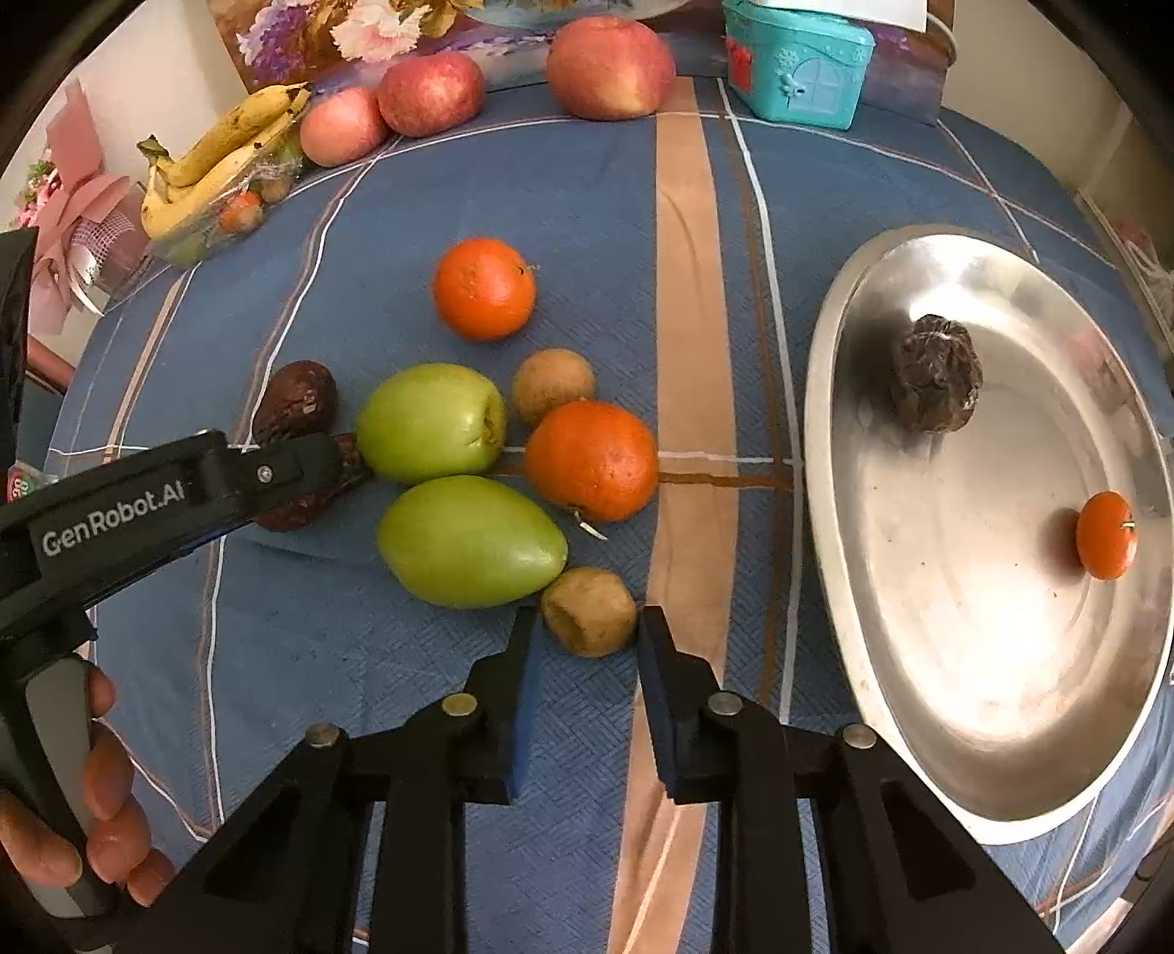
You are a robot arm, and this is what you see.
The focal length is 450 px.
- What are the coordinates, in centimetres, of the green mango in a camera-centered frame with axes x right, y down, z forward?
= (-2.9, 0.9, 11.0)
